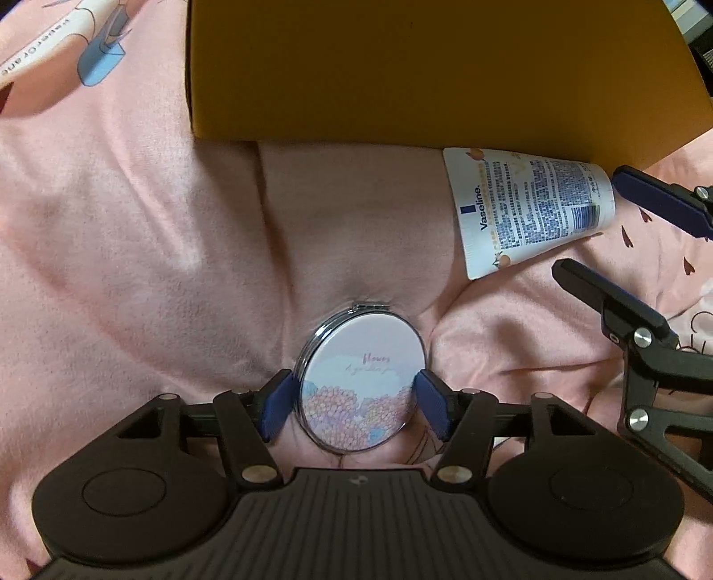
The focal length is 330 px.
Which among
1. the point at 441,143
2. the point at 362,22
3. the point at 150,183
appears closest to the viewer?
the point at 362,22

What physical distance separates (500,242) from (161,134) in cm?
14.2

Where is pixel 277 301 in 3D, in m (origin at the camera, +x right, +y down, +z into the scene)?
(-0.029, 0.001, 0.116)

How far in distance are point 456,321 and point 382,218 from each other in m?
0.073

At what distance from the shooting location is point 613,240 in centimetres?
16.2

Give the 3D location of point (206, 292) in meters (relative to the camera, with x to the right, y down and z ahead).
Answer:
(-0.046, -0.002, 0.093)

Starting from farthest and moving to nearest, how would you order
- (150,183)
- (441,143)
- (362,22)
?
1. (441,143)
2. (150,183)
3. (362,22)

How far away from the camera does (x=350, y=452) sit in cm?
14.3

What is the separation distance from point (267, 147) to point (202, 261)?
0.154ft

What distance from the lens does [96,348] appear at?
0.073 m

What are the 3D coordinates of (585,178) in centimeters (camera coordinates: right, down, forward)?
(12.3, -6.5, 14.0)

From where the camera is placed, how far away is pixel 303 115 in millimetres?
93

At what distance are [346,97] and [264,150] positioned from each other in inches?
1.38

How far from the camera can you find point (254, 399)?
0.098 meters

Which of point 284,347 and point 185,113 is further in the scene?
point 284,347

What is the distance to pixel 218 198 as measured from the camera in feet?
0.311

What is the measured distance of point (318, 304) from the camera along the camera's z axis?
0.128m

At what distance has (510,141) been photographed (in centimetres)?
12.5

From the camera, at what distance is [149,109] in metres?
0.090

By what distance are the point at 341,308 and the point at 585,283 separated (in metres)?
0.099

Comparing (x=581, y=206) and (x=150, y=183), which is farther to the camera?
(x=581, y=206)

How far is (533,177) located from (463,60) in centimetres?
7.8

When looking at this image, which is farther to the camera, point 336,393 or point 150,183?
point 336,393
